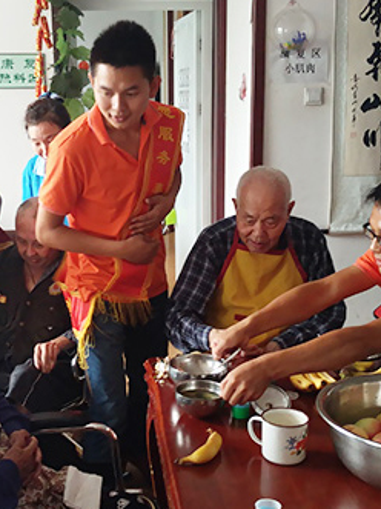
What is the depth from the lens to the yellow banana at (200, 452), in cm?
116.4
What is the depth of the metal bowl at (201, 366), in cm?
154.7
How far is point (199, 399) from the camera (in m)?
1.35
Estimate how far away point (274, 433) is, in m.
1.13
